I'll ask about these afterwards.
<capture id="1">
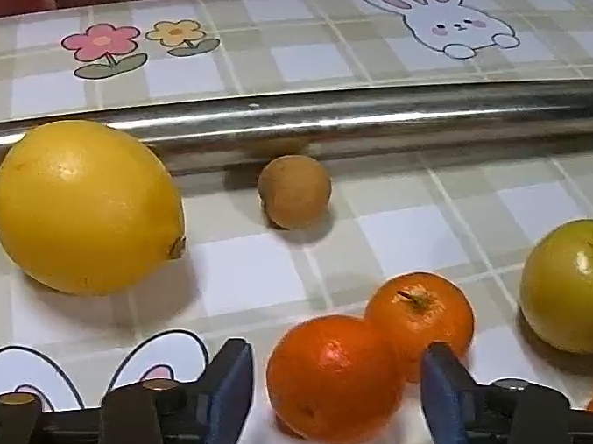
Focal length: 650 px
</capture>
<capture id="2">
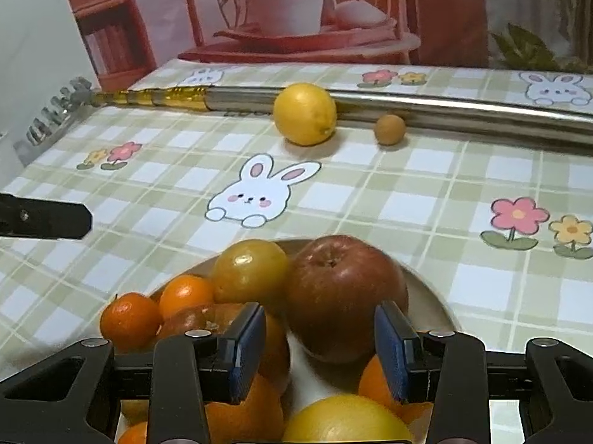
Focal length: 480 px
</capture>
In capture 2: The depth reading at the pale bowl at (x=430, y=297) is 23.4 centimeters.
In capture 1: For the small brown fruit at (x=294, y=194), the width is 2.6 centimeters.
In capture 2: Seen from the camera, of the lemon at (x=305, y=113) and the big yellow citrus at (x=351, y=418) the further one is the lemon.
